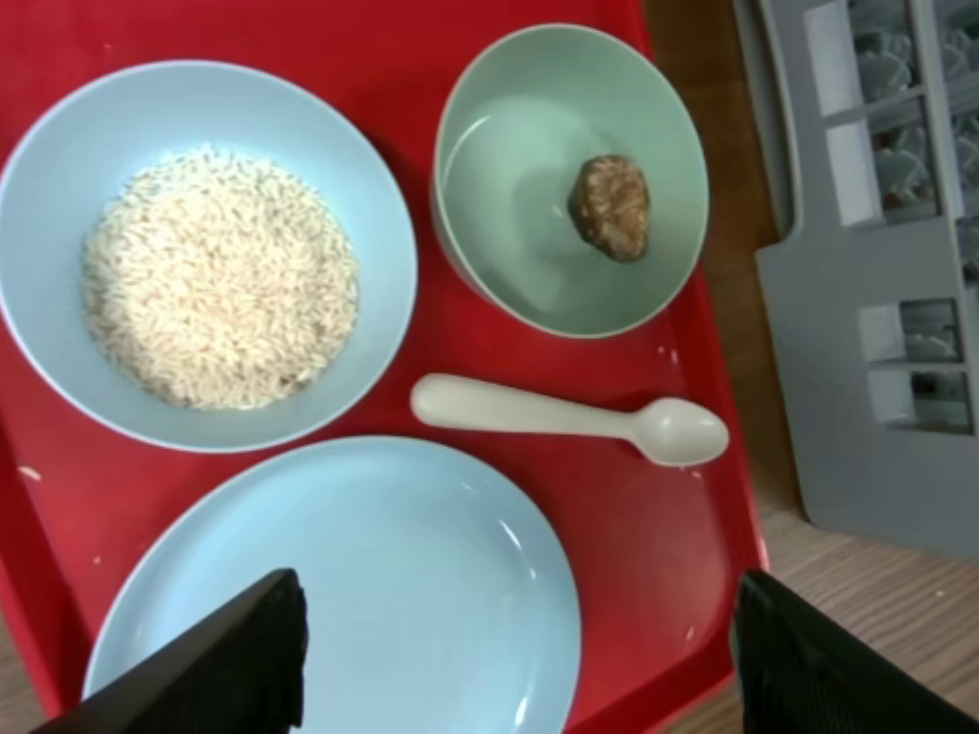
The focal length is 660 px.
nearest to the jaws — the white spoon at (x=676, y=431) or the pale-blue bowl at (x=172, y=105)?
I'd say the pale-blue bowl.

distance from fingertips to the mint-green bowl at (x=561, y=98)?
243 mm away.

